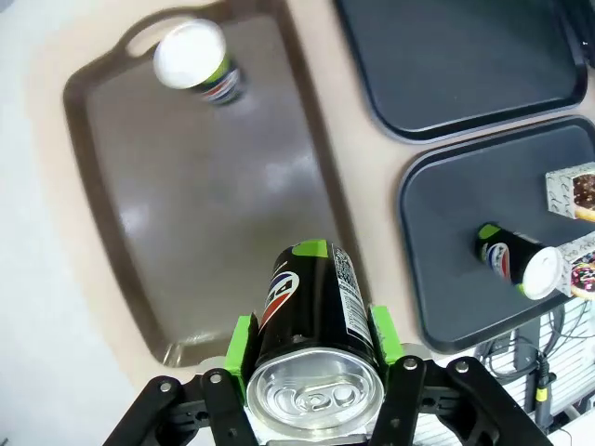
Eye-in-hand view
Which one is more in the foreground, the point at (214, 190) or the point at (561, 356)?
The point at (214, 190) is nearer the lens.
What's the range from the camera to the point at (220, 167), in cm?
35.6 cm, roughly.
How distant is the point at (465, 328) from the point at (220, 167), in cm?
My estimate is 36.9 cm.
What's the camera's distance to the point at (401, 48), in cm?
32.1 cm, roughly.
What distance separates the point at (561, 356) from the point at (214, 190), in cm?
That's roughly 83.2 cm.
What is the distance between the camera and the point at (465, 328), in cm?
39.9 cm.
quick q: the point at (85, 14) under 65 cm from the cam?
Yes
